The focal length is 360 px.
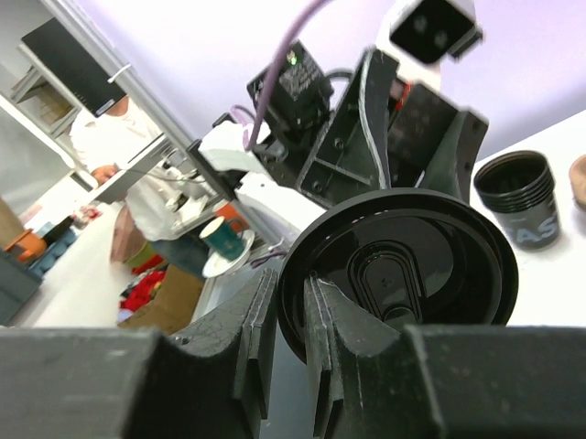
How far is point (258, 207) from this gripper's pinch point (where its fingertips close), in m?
0.462

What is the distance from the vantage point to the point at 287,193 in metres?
0.568

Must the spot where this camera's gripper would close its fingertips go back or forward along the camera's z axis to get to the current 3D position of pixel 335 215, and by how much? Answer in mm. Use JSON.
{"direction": "back", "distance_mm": 20}

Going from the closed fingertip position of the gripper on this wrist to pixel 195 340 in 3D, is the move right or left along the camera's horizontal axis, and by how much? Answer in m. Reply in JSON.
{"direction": "left", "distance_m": 0.017}

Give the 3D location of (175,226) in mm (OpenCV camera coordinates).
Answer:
(-474, 33, 1475)

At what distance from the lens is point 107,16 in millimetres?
657

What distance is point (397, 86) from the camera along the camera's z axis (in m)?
0.237

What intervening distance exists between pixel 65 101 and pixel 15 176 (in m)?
0.634

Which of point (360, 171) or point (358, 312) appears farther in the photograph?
point (360, 171)

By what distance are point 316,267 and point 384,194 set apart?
3.8cm

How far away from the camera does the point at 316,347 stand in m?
0.091

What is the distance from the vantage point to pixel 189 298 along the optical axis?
6.990 feet

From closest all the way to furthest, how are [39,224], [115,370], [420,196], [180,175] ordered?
[115,370] → [420,196] → [180,175] → [39,224]

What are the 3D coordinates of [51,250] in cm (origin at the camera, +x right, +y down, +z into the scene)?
(-142.8, 19.0, 212.7)

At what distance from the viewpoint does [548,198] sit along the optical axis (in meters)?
0.441

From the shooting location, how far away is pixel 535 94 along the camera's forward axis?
26.02 inches

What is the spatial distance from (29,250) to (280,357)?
1972 mm

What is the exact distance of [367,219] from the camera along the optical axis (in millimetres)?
129

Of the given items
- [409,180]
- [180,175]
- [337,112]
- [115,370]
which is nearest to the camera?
[115,370]

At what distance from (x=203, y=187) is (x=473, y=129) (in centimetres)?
128.6

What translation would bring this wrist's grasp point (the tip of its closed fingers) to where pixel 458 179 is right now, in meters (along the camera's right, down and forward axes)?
(0.105, -0.042, 0.070)

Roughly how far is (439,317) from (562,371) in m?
0.126

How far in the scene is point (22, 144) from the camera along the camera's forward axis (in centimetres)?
245.8

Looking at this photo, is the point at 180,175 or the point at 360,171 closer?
the point at 360,171

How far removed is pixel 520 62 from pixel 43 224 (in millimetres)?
2696

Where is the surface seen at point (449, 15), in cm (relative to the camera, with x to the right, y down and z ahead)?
(9.8, -12.7, 22.2)

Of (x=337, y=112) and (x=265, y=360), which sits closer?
(x=265, y=360)
